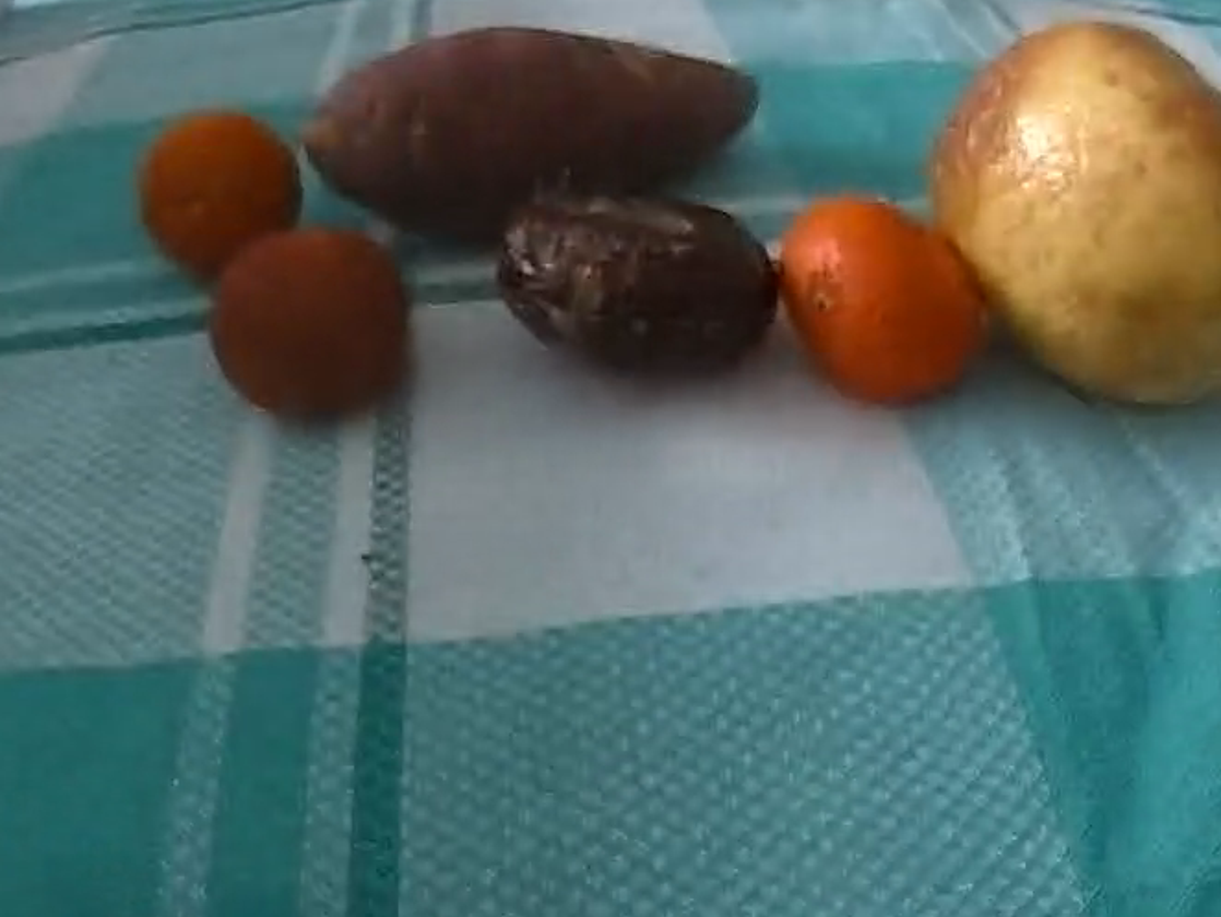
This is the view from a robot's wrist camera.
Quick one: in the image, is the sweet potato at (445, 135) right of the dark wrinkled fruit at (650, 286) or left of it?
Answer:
left
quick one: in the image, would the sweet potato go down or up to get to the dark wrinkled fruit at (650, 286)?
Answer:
down
